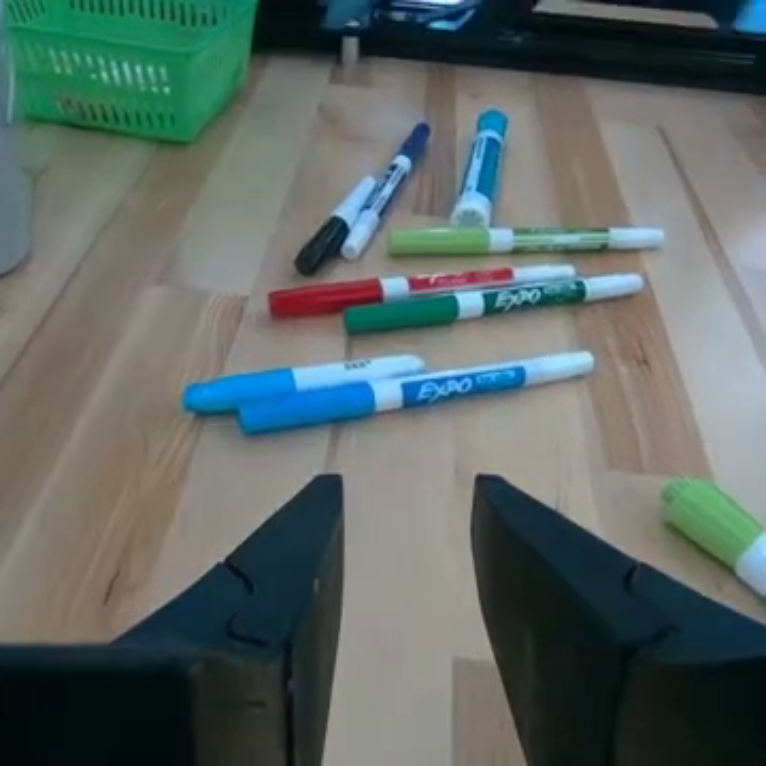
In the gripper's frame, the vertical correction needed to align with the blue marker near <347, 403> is 3.2 cm down.
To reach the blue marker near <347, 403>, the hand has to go left.
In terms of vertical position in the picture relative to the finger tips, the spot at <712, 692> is further down.
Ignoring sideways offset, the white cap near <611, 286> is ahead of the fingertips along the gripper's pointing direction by 20.7 cm.
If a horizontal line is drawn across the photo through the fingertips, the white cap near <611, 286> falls above it.
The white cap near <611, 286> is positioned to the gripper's right.
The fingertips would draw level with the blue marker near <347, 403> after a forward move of 13.1 cm.
